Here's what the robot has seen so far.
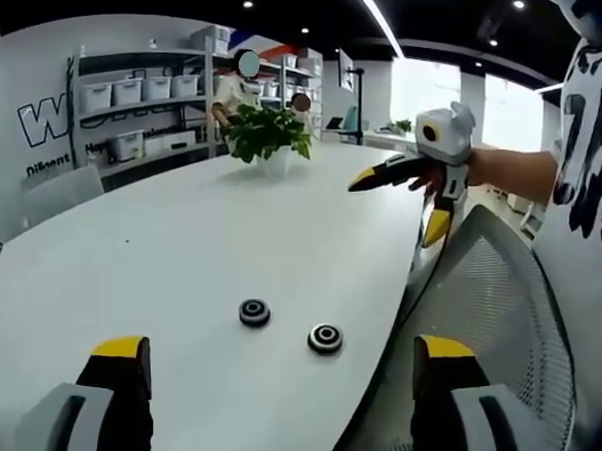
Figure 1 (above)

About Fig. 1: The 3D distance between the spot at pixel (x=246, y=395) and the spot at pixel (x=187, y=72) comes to 3.38 meters.
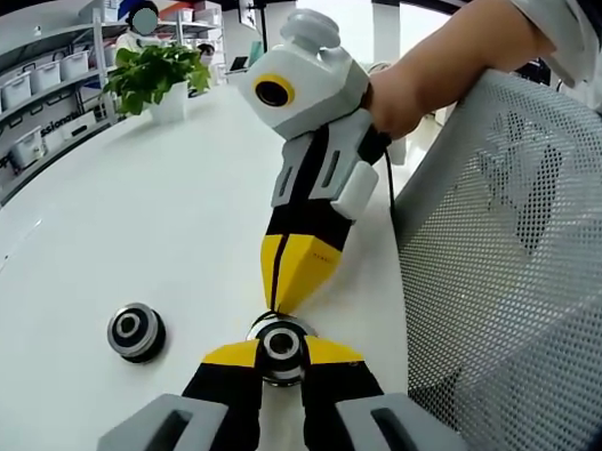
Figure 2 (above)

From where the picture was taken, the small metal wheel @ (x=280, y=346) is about 0.13 meters away.
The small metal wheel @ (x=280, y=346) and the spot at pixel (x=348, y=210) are 0.09 meters apart.
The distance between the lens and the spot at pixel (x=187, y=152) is 0.40 meters.
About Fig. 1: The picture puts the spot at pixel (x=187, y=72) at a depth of 2.41 meters.
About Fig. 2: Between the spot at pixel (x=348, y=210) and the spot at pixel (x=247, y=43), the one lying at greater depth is the spot at pixel (x=247, y=43).
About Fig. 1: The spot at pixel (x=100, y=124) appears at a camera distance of 1.72 meters.
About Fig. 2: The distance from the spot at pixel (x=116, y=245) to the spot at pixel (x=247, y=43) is 5.54 meters.
